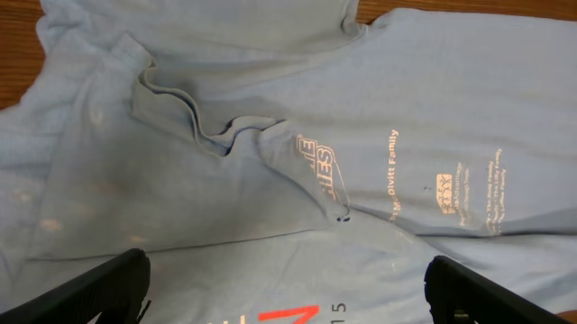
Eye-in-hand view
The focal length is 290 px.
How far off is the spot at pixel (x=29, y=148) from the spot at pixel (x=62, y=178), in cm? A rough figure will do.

A straight line from the spot at pixel (x=62, y=178) to the spot at pixel (x=29, y=148) would be 3 cm long.

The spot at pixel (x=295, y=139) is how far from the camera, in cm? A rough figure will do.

The z-distance from the camera to the spot at pixel (x=295, y=139) is 25 cm.

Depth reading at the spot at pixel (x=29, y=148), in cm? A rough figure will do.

In this image, the depth of the spot at pixel (x=29, y=148) is roughly 20 cm.

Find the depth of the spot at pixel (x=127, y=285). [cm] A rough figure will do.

In camera coordinates, the spot at pixel (x=127, y=285) has a depth of 8 cm.

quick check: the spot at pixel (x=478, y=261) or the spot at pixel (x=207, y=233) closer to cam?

Of the two, the spot at pixel (x=478, y=261) and the spot at pixel (x=207, y=233), the one nearest the camera is the spot at pixel (x=207, y=233).

